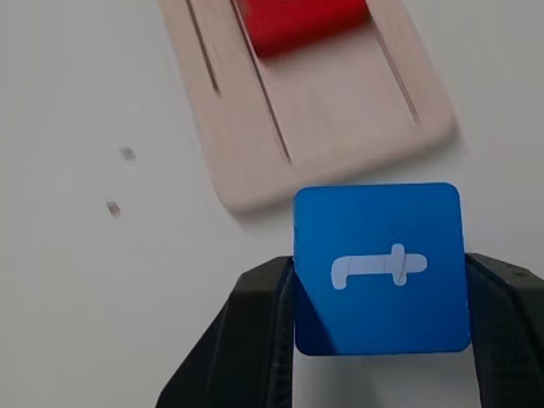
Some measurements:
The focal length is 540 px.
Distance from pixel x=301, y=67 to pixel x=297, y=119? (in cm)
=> 1.6 centimeters
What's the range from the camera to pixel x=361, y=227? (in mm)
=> 97 millimeters
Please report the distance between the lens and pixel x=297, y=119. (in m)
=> 0.147 meters
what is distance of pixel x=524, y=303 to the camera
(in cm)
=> 7.1 centimeters
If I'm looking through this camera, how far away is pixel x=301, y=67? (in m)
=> 0.151 meters
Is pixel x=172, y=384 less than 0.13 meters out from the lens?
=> yep
